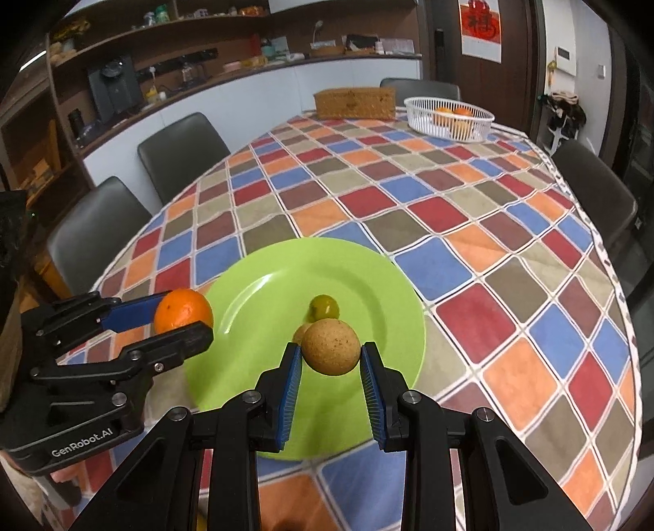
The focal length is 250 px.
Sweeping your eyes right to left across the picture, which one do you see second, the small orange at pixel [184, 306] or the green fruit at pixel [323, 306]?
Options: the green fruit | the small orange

the small orange

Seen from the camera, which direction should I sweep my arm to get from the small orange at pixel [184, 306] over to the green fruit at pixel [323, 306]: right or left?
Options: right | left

right

